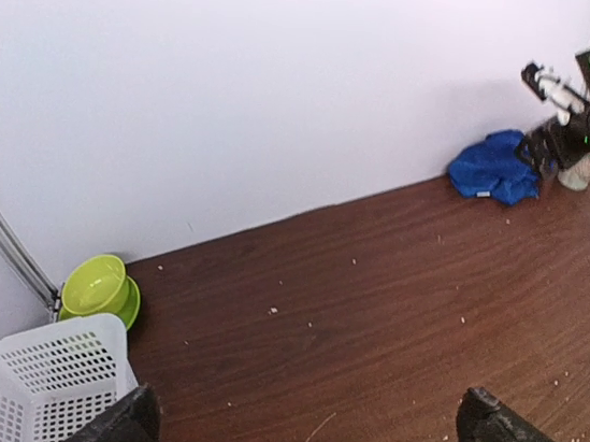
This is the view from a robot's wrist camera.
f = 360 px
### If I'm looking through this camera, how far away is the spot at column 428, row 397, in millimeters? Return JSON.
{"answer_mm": 357}

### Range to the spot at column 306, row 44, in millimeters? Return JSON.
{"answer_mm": 449}

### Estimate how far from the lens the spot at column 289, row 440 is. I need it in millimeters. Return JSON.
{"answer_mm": 343}

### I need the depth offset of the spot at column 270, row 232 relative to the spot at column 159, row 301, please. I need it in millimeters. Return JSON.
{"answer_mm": 84}

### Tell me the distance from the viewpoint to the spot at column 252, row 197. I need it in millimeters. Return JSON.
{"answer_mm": 578}

